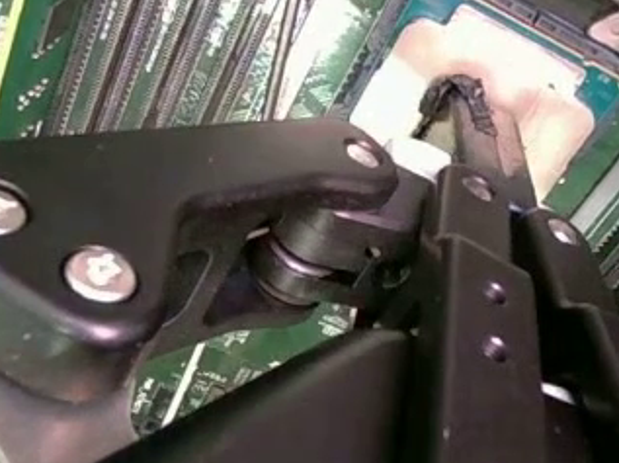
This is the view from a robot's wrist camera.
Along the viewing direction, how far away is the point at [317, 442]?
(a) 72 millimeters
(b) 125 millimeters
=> (a) 72 millimeters
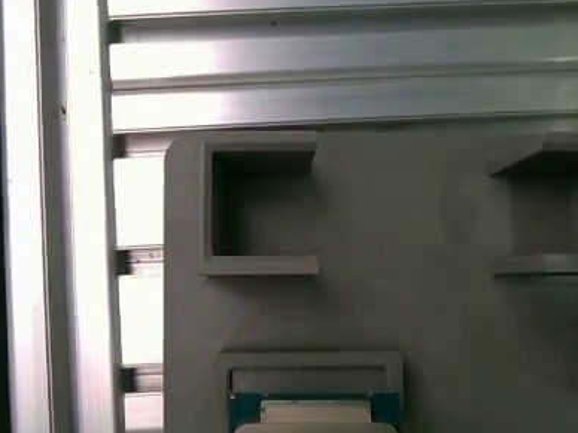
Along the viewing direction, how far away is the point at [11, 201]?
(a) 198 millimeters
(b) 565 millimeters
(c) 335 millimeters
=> (a) 198 millimeters
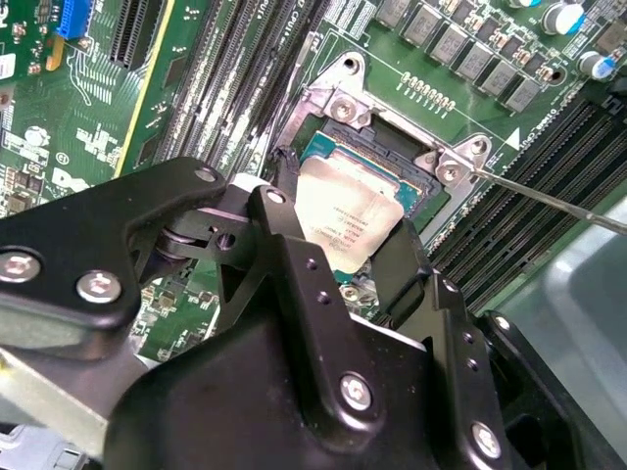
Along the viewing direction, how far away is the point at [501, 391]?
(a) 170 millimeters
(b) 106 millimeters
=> (b) 106 millimeters
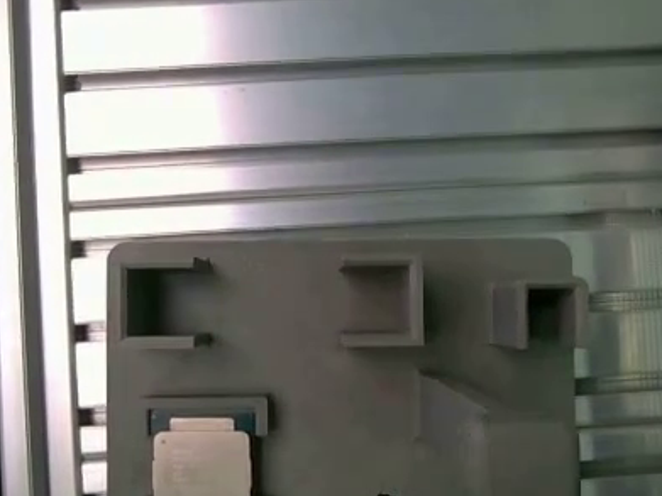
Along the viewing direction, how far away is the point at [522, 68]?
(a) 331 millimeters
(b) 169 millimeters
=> (a) 331 millimeters
